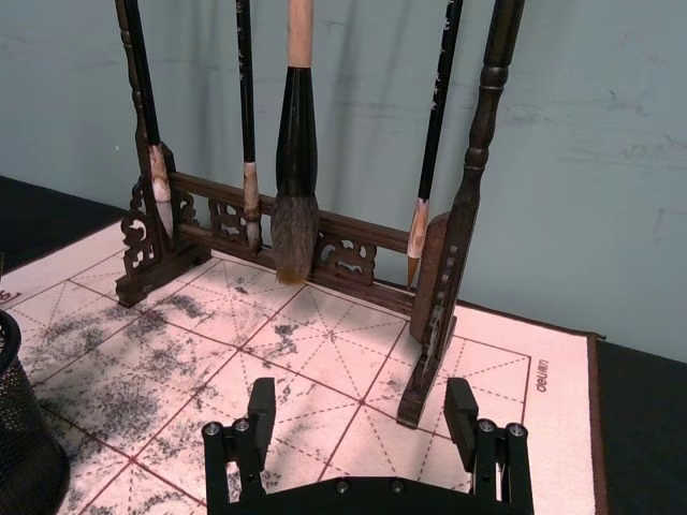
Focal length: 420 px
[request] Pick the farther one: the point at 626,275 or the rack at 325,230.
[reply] the point at 626,275
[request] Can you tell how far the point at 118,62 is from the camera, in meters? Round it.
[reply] 0.44 meters
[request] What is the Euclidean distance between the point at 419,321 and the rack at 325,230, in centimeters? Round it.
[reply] 9 centimeters
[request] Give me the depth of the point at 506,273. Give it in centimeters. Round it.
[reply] 37 centimeters
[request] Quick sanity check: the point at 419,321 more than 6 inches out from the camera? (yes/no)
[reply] yes
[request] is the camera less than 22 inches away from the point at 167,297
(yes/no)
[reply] yes
